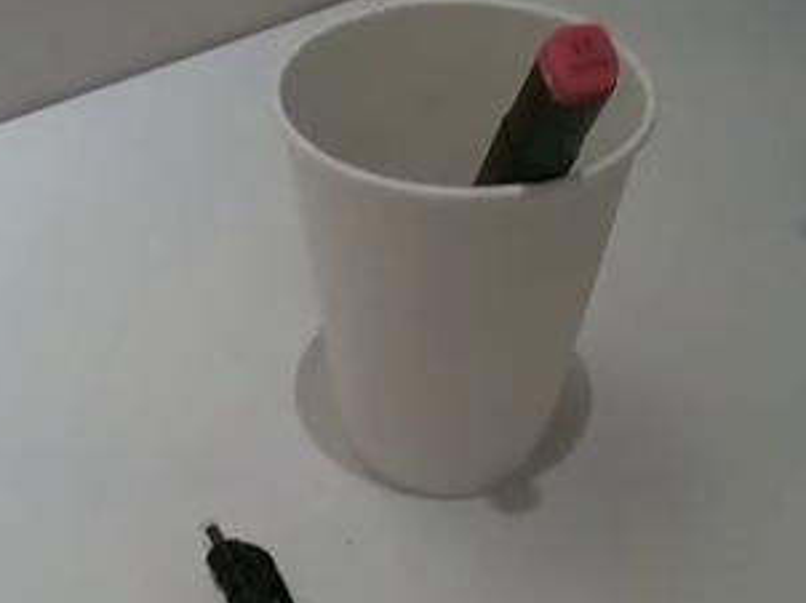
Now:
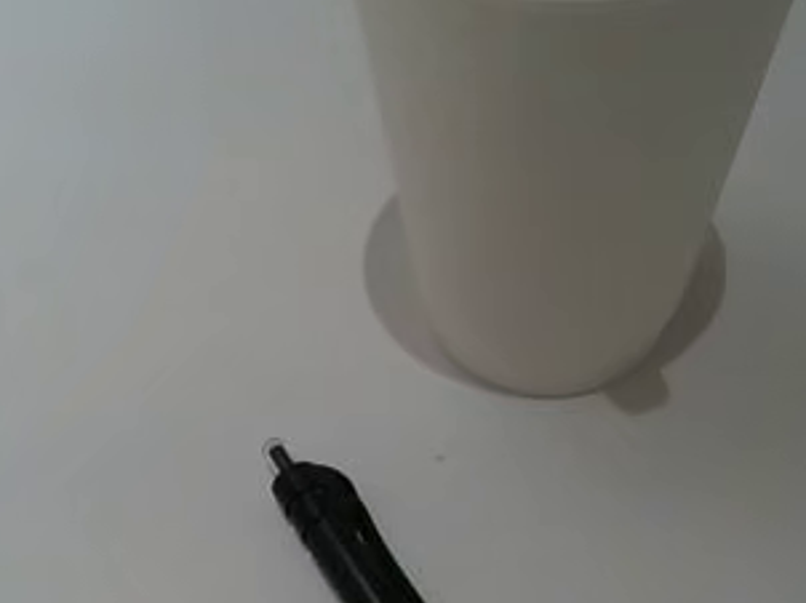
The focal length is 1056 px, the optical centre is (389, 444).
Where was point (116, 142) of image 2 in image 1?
[86, 272]
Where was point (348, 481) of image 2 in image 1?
[269, 557]
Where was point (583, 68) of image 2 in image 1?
[458, 243]
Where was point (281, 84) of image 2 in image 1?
[230, 232]
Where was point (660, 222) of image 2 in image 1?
[523, 359]
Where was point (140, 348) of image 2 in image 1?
[99, 443]
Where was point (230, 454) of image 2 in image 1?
[172, 534]
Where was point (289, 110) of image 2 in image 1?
[236, 254]
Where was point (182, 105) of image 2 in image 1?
[145, 244]
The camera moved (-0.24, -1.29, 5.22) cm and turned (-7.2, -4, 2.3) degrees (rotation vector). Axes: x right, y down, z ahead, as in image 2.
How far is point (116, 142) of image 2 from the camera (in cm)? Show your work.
Match in image 1: (86, 272)
Lens distortion: small
Corrected for the turn = (86, 272) rotated by (7.2, 4, -2.3) degrees = (148, 148)
Disparity in x = 148 - 116 = 32 px
Pixels from centre = 148 - 389 = -241 px
Depth = (focal length · move right - pixels from centre · move ahead) / disparity = (1056 · (-0.24) - (-241) · 5.22) / 32 = (-253.44 - (-1258.02)) / 32 = 1004.58 / 32 = 31.4 cm
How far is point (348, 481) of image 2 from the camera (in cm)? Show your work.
Match in image 1: (269, 557)
Lens distortion: small
Corrected for the turn = (269, 557) rotated by (7.2, 4, -2.3) degrees = (346, 427)
Disparity in y = 427 - 481 = -54 px
Pixels from centre = 427 - 444 = -17 px
Depth = (focal length · move down - pixels from centre · move ahead) / disparity = (1056 · (-1.29) - (-17) · 5.22) / (-54) = (-1362.24 - (-88.74)) / (-54) = -1273.5 / (-54) = 23.6 cm
